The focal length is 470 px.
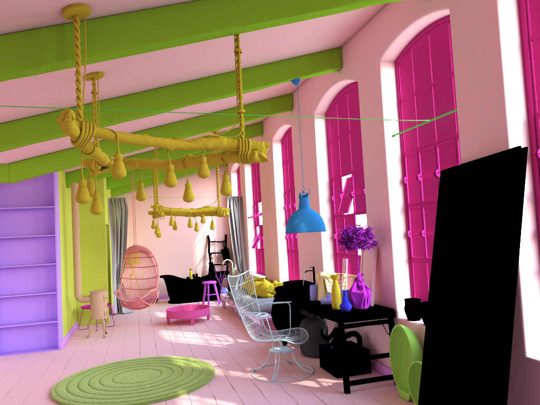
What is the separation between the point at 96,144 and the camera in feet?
14.2

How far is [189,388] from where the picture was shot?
5173 mm

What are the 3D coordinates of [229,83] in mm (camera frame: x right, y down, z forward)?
(-497, -1530, 5756)

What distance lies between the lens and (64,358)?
700cm

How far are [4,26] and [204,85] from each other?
2718 millimetres

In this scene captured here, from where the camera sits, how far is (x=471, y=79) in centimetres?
386

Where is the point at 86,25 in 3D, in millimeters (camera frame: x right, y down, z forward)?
(-1331, -1328, 3395)

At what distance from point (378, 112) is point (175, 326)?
591cm

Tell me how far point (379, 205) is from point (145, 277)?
31.0ft

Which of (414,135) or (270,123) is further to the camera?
(270,123)

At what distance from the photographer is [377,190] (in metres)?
5.43

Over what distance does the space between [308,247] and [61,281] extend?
13.9ft

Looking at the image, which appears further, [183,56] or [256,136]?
[256,136]

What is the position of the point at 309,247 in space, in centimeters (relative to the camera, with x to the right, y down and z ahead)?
(64, 65, 765)

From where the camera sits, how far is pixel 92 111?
5294mm

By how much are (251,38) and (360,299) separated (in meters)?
3.03

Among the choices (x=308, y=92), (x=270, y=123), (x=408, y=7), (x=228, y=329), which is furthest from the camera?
(x=270, y=123)

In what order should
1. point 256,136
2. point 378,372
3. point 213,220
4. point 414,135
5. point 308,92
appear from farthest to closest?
1. point 213,220
2. point 256,136
3. point 308,92
4. point 378,372
5. point 414,135

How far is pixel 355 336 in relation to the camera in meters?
5.77

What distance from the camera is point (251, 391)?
510cm

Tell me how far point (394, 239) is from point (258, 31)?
2.64 m

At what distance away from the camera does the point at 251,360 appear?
20.8 feet

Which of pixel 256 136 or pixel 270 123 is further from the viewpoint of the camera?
pixel 256 136
